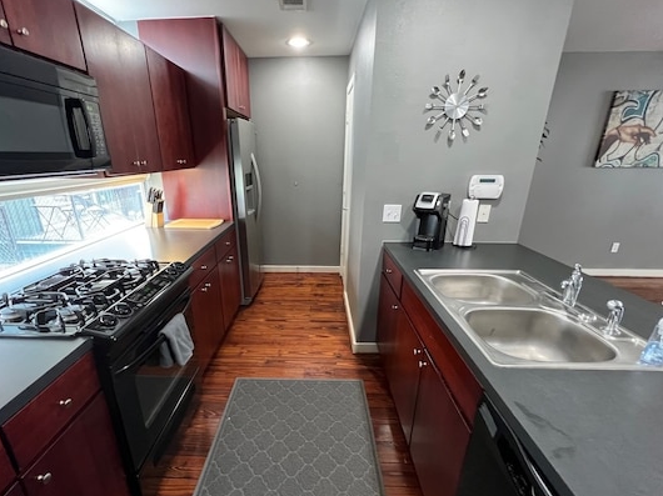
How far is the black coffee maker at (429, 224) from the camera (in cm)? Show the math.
Opposite edges: (432, 192), (426, 250)
True size ≈ 37.6 cm
Size in the image = √((432 − 426)² + (250 − 192)²) = 58 px
Focal length ≈ 320 px
Distance = focal length × true size ÷ size in the image = 320 × 37.6 ÷ 58 = 207.4 cm
